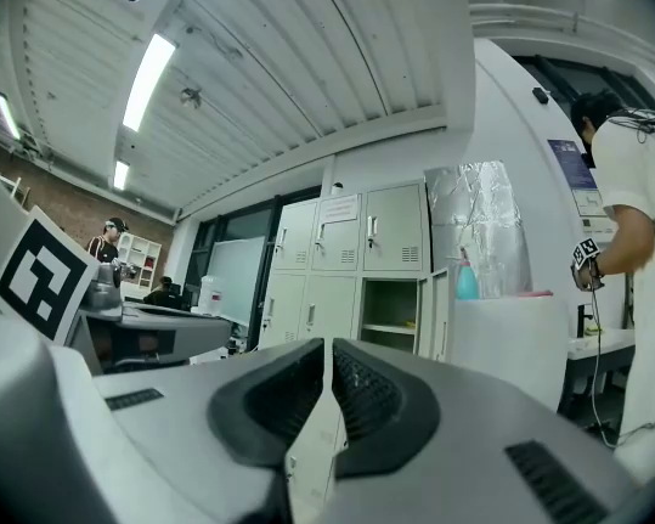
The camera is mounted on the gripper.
please estimate depth for the point at (394, 193)
In metres, please.
0.83
Tell me the distance from the viewpoint to the point at (243, 101). In metres, please.
1.26
what's the real distance the point at (388, 120) to the point at (394, 193)
In metres, please.
1.11
the point at (227, 230) further than 1 meter from cam
Write 1 for yes and 0 for no.
1
what depth is the point at (269, 331) at
In metres, please.
1.01
Depth to the point at (388, 120), please. In metres, please.
1.35
what depth is the point at (254, 360) at
In metres, please.
0.08
